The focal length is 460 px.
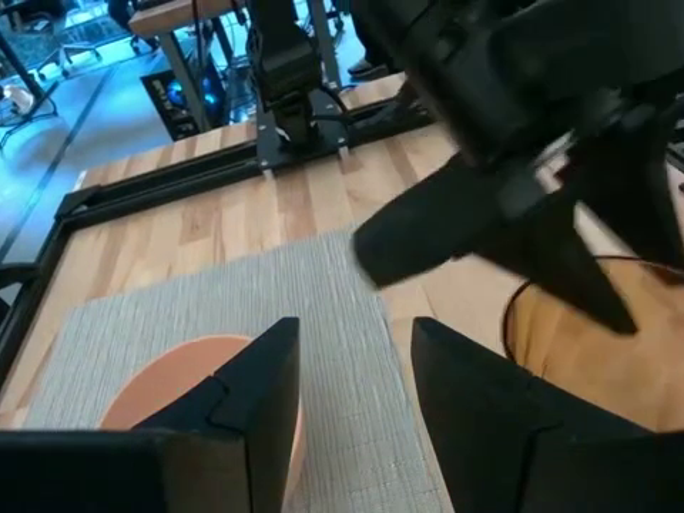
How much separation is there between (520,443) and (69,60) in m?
5.010

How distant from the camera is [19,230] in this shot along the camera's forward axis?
8.047 ft

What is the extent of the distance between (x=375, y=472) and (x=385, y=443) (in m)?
0.021

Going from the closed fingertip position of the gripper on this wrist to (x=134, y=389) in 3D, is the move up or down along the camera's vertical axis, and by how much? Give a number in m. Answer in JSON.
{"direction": "down", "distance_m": 0.078}

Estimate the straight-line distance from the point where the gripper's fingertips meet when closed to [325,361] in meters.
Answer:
0.297

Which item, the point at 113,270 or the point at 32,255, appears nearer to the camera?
the point at 113,270

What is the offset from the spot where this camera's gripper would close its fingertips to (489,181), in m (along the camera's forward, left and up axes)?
(0.047, -0.045, 0.045)

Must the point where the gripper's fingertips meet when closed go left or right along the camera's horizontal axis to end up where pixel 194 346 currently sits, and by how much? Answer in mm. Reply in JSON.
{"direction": "left", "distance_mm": 117}

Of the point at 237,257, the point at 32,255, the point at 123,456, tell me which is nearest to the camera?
the point at 123,456

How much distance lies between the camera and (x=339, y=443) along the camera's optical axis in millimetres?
342

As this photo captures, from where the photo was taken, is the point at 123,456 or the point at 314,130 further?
the point at 314,130

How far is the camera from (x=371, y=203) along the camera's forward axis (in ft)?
1.778

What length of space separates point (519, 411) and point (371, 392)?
31.5cm

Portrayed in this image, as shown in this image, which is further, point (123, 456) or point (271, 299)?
point (271, 299)

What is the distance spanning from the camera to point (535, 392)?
0.070 m

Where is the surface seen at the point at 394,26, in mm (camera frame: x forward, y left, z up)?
(158, -17, 78)

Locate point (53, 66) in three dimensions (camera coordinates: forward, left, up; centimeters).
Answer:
(398.9, 259.9, 171.4)

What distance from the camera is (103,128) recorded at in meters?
3.184

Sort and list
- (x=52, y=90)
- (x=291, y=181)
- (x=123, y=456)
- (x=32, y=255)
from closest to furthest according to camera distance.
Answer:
(x=123, y=456), (x=291, y=181), (x=32, y=255), (x=52, y=90)

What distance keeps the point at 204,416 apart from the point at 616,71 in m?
0.144

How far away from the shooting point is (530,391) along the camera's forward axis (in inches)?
2.77

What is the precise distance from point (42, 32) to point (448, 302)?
4.586 m

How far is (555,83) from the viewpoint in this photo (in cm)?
14.3

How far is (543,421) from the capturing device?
62 mm

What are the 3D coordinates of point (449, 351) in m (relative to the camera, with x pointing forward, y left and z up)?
(0.087, -0.020, -0.018)

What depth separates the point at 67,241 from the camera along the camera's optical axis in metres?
0.637

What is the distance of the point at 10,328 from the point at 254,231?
0.301m
